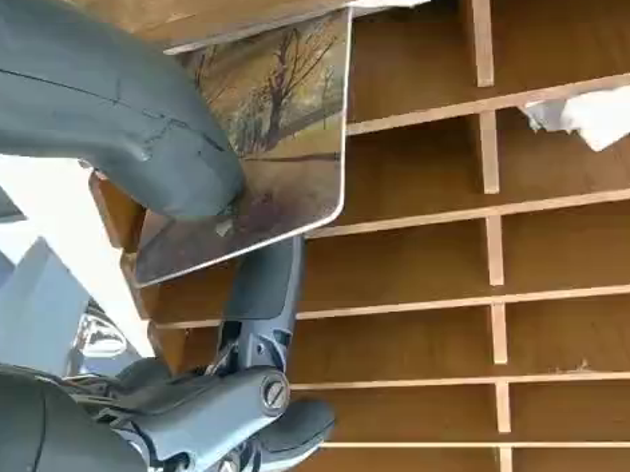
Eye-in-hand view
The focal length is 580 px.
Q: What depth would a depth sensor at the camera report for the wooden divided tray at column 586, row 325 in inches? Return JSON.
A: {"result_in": 6.7}
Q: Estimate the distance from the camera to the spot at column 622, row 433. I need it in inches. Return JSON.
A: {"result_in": 6.8}
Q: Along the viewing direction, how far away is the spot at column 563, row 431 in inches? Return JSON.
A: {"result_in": 6.9}
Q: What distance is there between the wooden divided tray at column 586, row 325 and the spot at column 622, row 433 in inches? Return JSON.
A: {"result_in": 1.3}
